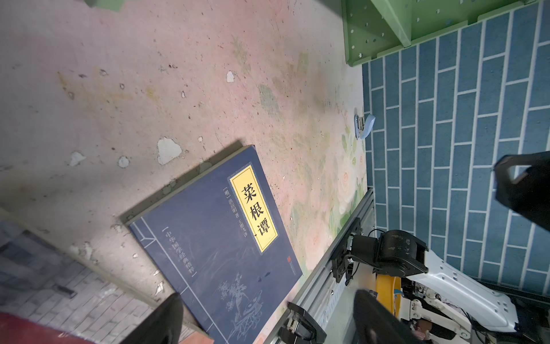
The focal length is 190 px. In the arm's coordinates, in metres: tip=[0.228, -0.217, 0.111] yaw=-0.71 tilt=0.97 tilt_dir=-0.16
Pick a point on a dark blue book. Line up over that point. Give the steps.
Dark blue book: at (214, 238)
Spot straight below the gripper: (171, 255)
Gap right in the picture ≈ 0.039 m
Gap up in the picture ≈ 0.005 m
Picture right, in the arm's axes = (cos(yaw), sin(yaw)) = (cos(-0.71), sin(-0.71)) = (0.758, -0.652)
Picture up, in the arm's axes = (-sin(yaw), cos(yaw)) = (0.652, 0.758)
Move = gap right · picture right + gap up · picture up = 0.039 · (0.758, -0.652) + 0.005 · (0.652, 0.758) = (0.033, -0.022) m
Goal = tip + move = (0.228, -0.217) + (0.033, -0.022) = (0.261, -0.239) m
Distance to move = √(0.033² + (-0.022)²) = 0.040 m
Lined up before moving (within 0.02 m)? 0.040 ≥ 0.02, so no
